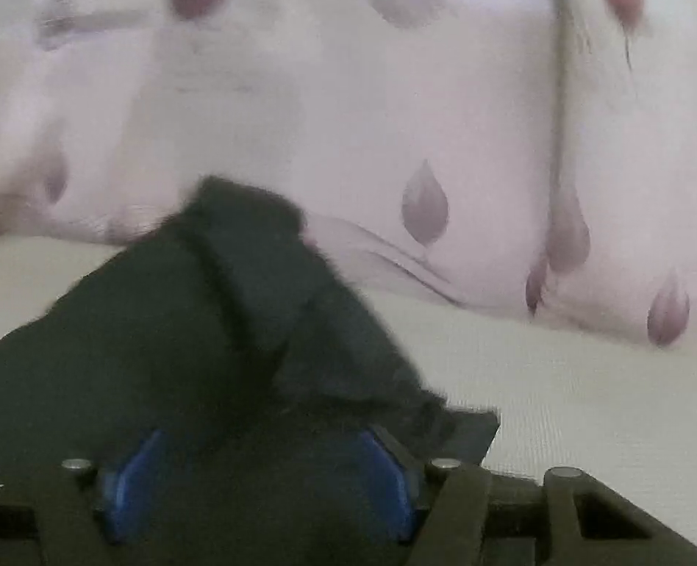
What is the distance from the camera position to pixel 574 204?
1.642 feet

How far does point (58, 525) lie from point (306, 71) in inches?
21.23

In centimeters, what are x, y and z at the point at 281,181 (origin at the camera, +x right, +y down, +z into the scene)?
(-7.3, -11.3, 59.5)

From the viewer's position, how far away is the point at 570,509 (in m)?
0.07

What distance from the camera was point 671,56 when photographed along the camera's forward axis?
17.01 inches

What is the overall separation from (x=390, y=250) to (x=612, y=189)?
0.25 m

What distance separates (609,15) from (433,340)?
34.8 centimetres

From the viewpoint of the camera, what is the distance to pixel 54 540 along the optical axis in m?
0.06

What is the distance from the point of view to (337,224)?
0.61m

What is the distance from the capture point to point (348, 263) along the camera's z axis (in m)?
0.62

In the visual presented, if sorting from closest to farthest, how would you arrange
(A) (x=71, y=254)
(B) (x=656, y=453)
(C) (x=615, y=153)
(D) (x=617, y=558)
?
1. (D) (x=617, y=558)
2. (B) (x=656, y=453)
3. (C) (x=615, y=153)
4. (A) (x=71, y=254)

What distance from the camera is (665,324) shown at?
0.54 metres

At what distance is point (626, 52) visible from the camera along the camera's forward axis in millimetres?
427

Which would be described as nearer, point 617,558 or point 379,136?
point 617,558

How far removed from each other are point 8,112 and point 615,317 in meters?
0.81

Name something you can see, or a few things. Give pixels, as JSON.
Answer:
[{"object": "jacket", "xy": [237, 294]}]

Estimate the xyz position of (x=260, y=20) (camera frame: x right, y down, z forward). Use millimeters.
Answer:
(-82, -270, 509)

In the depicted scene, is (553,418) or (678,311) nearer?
(553,418)
